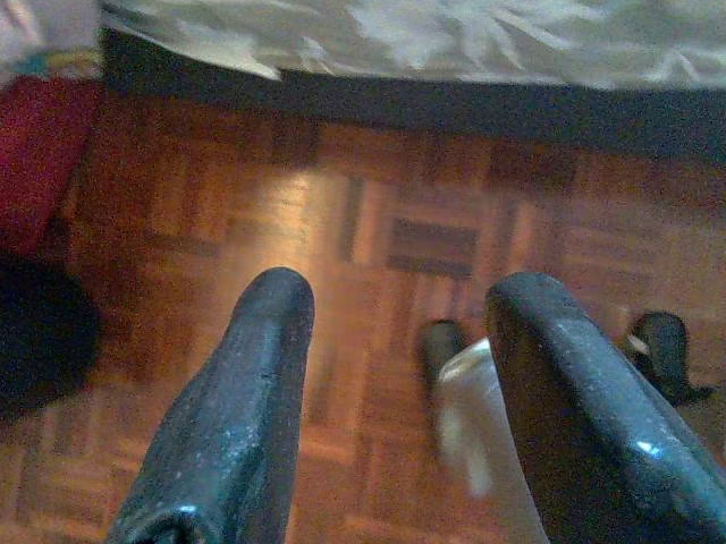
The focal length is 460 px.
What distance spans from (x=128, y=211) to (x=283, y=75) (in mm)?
338

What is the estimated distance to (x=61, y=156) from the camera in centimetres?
69.9

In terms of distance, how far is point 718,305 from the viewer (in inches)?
25.60

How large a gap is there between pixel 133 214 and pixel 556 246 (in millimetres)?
657

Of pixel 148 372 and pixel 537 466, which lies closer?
pixel 537 466

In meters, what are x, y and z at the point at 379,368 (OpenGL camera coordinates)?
(0.029, -0.147, -0.702)

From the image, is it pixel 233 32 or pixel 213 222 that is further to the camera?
pixel 213 222

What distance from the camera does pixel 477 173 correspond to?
67.9 cm

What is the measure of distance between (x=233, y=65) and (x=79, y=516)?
75.5cm

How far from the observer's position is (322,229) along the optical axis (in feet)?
2.318

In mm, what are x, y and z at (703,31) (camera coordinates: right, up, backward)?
(247, 173, -327)

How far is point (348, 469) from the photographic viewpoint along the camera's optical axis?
2.342ft

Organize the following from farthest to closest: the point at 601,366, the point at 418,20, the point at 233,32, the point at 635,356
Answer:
the point at 635,356 > the point at 233,32 > the point at 418,20 > the point at 601,366

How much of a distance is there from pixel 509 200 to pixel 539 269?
111 mm

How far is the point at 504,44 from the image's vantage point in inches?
14.94

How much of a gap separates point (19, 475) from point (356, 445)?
1.873 ft

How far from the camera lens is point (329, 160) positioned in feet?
2.296

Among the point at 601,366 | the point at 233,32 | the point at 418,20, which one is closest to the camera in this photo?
the point at 601,366

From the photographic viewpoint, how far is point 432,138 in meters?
0.683

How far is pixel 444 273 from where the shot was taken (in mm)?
688

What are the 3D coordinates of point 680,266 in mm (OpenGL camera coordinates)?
(461, 8, -656)

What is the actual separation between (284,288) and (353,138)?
637 mm

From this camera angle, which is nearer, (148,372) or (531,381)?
(531,381)
